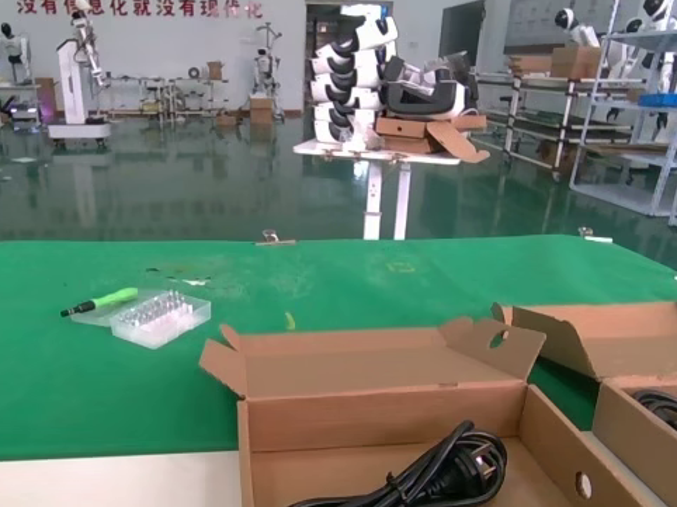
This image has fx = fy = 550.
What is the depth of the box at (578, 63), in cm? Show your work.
Physical size ≈ 36.8 cm
Edges: (551, 63), (599, 63)
Size in the image = 599 - 551 = 48 px
Distance from the camera = focal length · physical size / size in the image = 550 · 36.8 / 48 = 421.7 cm
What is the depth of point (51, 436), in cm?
48.9
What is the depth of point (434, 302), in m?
0.751
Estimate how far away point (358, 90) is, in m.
3.535
